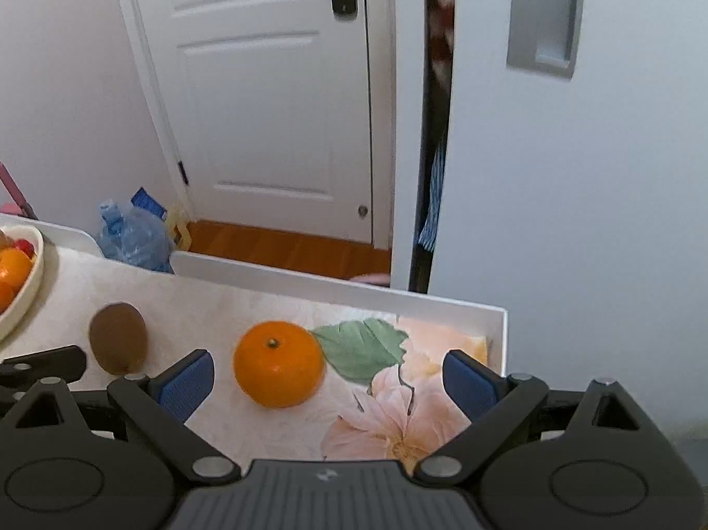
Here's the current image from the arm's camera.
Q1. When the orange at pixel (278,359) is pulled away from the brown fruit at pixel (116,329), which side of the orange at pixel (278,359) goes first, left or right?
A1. Right.

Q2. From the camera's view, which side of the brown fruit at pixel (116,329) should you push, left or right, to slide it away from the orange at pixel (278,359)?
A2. Right.

